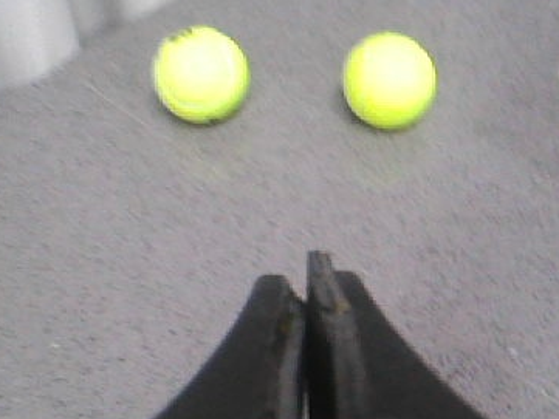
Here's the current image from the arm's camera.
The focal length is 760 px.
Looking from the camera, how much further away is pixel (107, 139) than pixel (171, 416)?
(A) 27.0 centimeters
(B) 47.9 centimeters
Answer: B
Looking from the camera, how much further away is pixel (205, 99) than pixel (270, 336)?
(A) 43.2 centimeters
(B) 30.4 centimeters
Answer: A
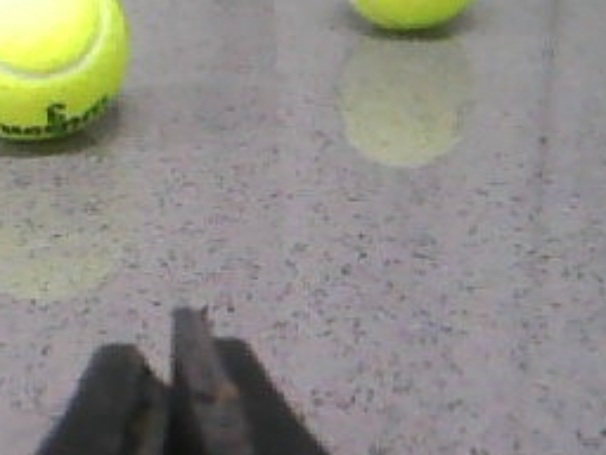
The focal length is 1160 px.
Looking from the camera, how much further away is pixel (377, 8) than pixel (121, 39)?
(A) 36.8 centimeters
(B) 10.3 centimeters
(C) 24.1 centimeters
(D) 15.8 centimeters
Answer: B
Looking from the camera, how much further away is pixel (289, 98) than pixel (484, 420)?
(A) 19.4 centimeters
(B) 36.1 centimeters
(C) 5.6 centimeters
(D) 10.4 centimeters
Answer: A
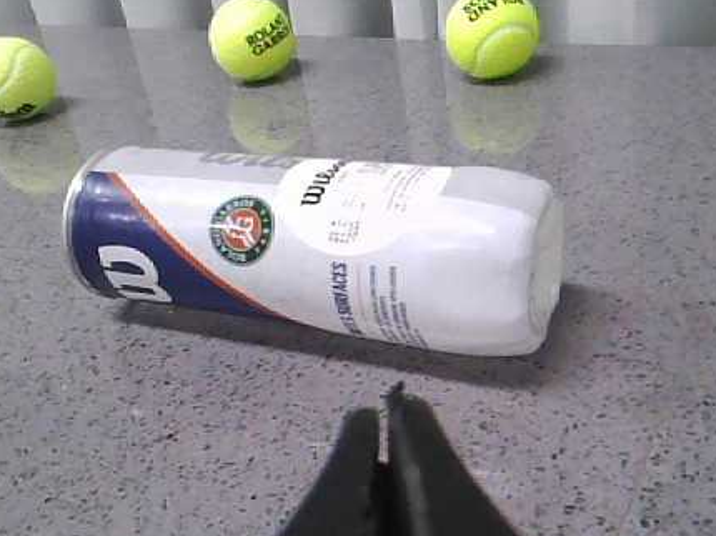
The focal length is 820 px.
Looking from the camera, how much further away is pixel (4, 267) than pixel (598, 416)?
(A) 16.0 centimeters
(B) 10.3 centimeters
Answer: A
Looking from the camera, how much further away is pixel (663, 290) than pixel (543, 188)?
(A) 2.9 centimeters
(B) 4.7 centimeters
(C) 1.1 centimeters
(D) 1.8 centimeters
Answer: B
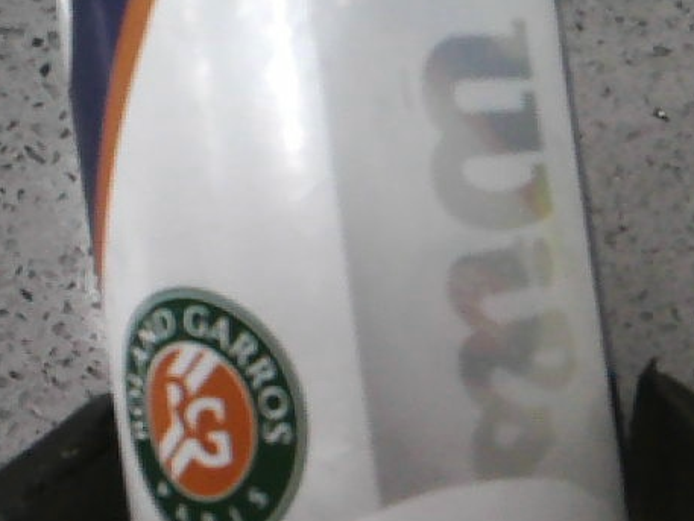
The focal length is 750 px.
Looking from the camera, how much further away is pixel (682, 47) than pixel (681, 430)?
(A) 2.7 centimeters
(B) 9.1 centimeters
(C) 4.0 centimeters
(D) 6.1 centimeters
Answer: D
